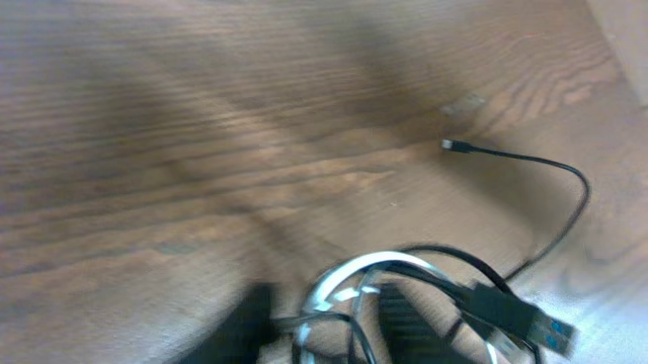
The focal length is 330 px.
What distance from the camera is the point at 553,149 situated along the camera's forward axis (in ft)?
1.48

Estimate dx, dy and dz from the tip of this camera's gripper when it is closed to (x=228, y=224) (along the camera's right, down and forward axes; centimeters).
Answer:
(-6.9, -0.4, 13.7)

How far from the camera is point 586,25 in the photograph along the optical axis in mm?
624

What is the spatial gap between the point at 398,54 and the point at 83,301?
0.35 metres

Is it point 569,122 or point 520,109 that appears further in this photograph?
point 569,122

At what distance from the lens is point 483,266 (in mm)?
331

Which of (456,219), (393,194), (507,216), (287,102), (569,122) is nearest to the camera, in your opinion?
(287,102)

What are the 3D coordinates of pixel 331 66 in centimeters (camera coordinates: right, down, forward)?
(0.5, -11.2, 31.5)

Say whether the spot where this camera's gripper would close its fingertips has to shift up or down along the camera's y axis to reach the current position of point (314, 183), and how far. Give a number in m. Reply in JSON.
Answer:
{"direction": "up", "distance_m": 0.033}

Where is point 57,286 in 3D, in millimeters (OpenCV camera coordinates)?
(-151, 58, 182)

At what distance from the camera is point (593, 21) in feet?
2.12

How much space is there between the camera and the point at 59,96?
20.8 centimetres

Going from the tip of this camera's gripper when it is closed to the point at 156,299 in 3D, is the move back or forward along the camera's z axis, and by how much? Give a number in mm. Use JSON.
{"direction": "forward", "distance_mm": 106}

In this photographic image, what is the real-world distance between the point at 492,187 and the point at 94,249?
372 millimetres

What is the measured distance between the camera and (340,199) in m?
0.28

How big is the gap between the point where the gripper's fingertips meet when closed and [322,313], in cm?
16.1

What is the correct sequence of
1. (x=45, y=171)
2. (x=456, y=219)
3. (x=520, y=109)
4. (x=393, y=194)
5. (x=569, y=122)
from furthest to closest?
(x=569, y=122) → (x=520, y=109) → (x=456, y=219) → (x=393, y=194) → (x=45, y=171)

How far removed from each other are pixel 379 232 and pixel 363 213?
2.1 centimetres

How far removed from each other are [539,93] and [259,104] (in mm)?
423

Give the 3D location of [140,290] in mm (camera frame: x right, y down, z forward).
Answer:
(-114, 66, 199)

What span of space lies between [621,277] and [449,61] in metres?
0.37

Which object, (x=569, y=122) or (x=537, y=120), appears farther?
(x=569, y=122)

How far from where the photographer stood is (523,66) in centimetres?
47.8

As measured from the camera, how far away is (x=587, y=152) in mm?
491

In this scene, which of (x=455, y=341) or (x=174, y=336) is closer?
(x=174, y=336)

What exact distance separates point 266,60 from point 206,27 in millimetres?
54

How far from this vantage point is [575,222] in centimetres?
42.6
